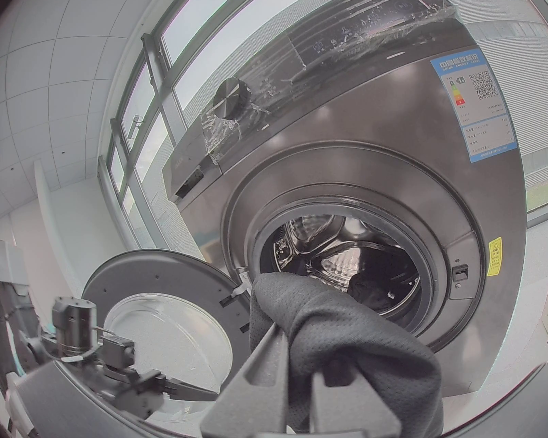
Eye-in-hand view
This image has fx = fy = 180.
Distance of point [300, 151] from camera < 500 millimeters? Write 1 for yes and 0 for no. 1
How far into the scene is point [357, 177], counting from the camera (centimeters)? Somewhere near 18.8 centimeters.
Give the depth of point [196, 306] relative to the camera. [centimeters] Around 32.6 centimeters.
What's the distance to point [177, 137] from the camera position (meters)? Roughly 1.325 meters from the viewpoint.
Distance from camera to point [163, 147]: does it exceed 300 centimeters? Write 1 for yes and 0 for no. 0
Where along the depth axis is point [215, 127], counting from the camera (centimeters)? I'd estimate 25.2 centimeters.
